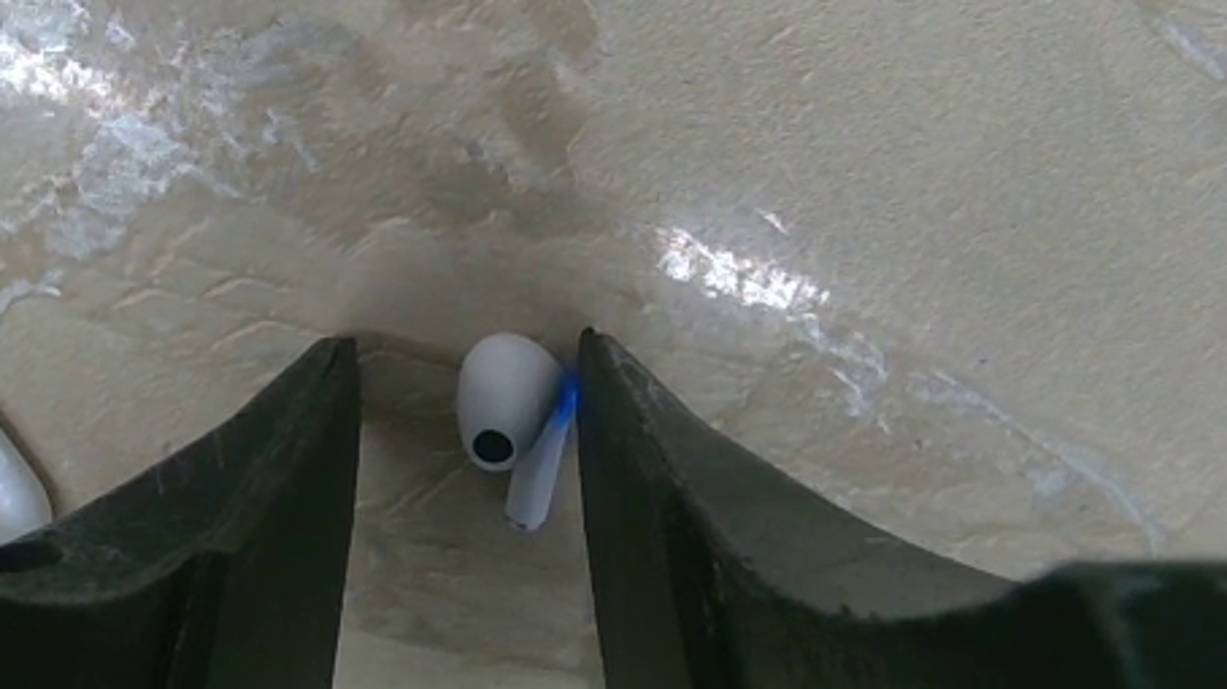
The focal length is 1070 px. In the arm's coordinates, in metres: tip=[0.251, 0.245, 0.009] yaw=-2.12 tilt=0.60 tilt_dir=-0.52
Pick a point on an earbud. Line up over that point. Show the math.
Earbud: at (509, 382)
Spot straight below the gripper: (462, 357)
Offset right in the picture ≈ 0.007 m
Offset up in the picture ≈ 0.001 m
Picture right, in the arm's axes = (cos(yaw), sin(yaw)) = (cos(-2.12), sin(-2.12)) = (-0.522, -0.853)
Picture up, in the arm's axes = (-sin(yaw), cos(yaw)) = (0.853, -0.522)
Move = offset right * picture right + offset up * picture up = 0.007 * (-0.522, -0.853) + 0.001 * (0.853, -0.522) = (-0.003, -0.006) m
New position = tip + move = (0.251, 0.245) + (-0.003, -0.006) = (0.248, 0.239) m
Distance to move = sqrt((-0.003)^2 + (-0.006)^2) = 0.007 m
Already lined up (within 0.02 m)? 0.007 < 0.02, so yes
